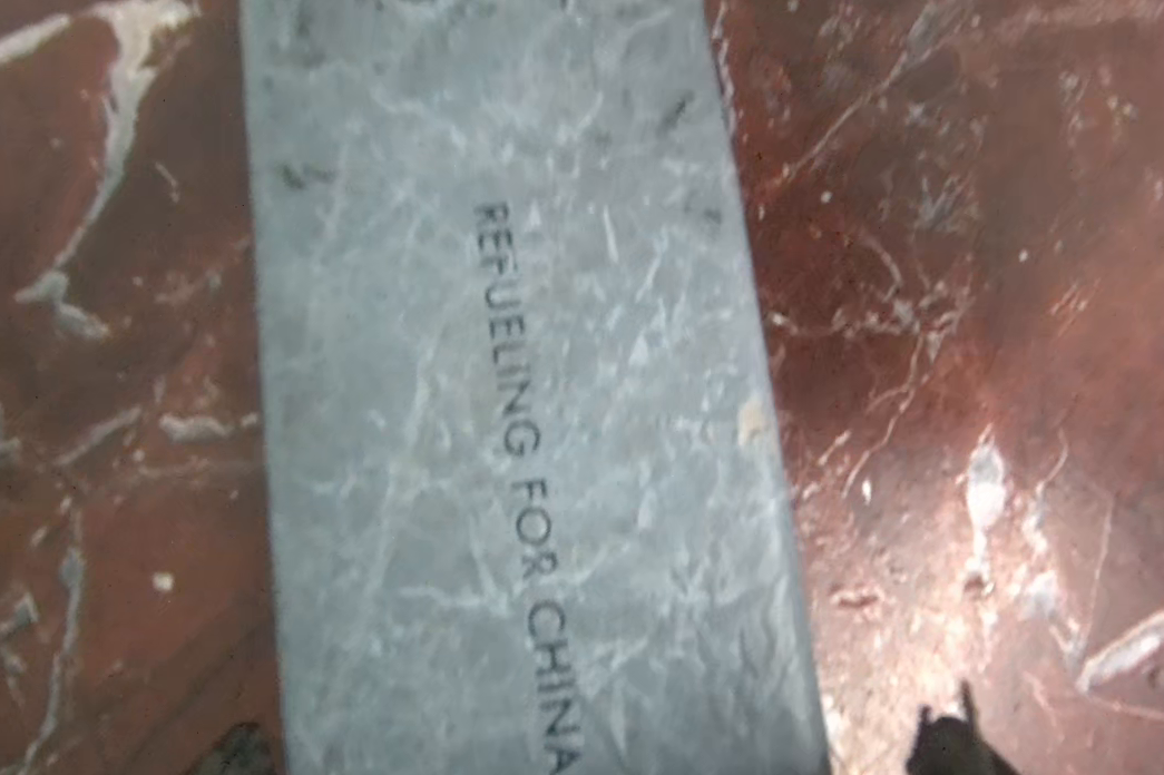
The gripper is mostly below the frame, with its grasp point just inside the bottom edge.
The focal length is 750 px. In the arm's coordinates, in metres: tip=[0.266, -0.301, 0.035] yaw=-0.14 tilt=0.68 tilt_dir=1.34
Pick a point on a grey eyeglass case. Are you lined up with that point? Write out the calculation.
Grey eyeglass case: pixel (520, 402)
Where the gripper would land if lowered straight down: (593, 748)
Gap right in the picture ≈ -0.009 m
Gap up in the picture ≈ 0.040 m
Picture right, in the arm's axes = (cos(yaw), sin(yaw)) = (cos(-0.14), sin(-0.14)) = (0.990, -0.140)
Picture up, in the arm's axes = (-sin(yaw), cos(yaw)) = (0.140, 0.990)
Move = gap right × picture right + gap up × picture up = -0.009 × (0.990, -0.140) + 0.040 × (0.140, 0.990) = (-0.003, 0.041) m
Goal = tip + move = (0.266, -0.301) + (-0.003, 0.041) = (0.263, -0.260) m
Distance to move = √((-0.003)² + 0.041²) = 0.041 m
Lined up (within 0.02 m)? 0.041 ≥ 0.02, so no
